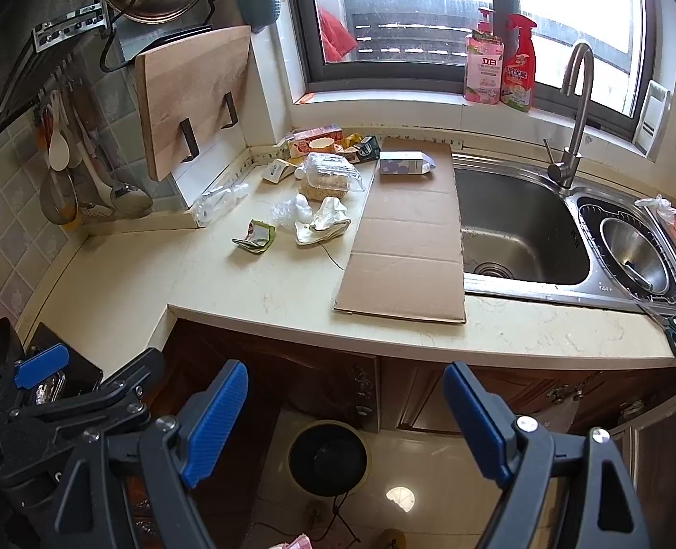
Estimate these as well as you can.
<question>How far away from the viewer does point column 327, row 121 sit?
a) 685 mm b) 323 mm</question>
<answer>a</answer>
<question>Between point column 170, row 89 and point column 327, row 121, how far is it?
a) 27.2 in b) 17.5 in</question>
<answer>b</answer>
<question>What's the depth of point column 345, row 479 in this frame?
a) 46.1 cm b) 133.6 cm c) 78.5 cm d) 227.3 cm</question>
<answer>c</answer>
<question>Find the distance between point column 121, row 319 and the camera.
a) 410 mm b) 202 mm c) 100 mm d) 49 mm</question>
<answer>a</answer>
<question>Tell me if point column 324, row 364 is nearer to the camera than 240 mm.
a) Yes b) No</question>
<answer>b</answer>
